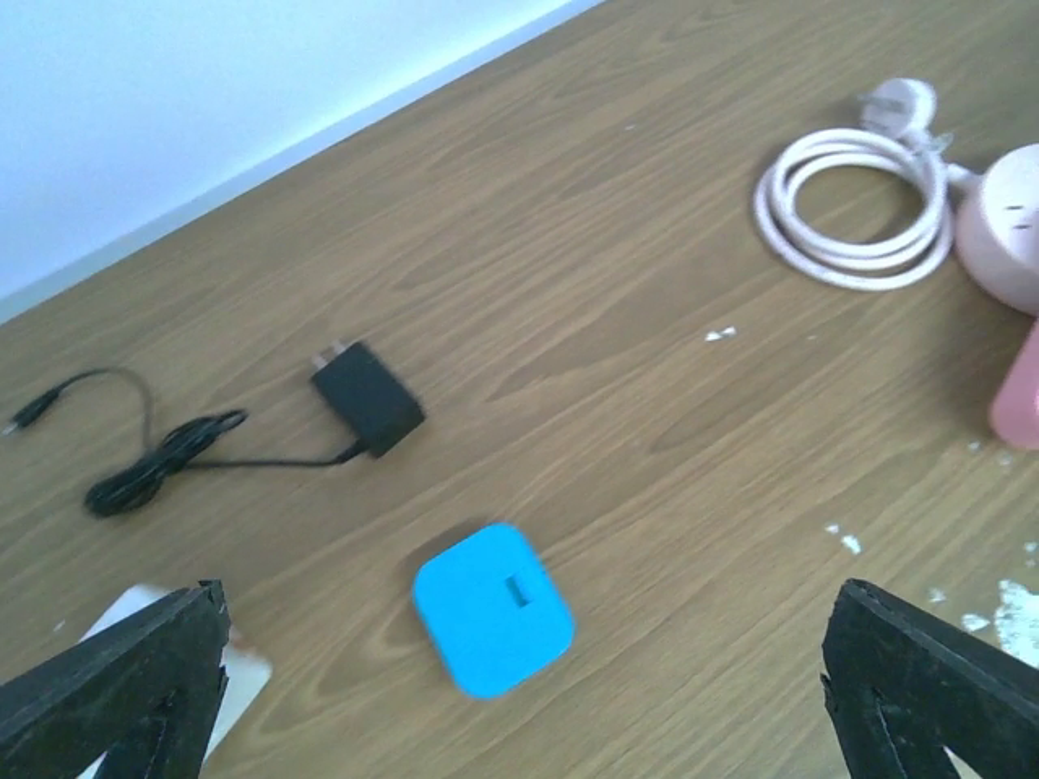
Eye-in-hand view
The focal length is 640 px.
In reality, the small teal block at x=492, y=609 is 2.2 inches wide.
From the look of it, the plug at x=369, y=398 is 12.4 inches from the camera.
The small teal block at x=492, y=609 is at a depth of 11.0 inches.
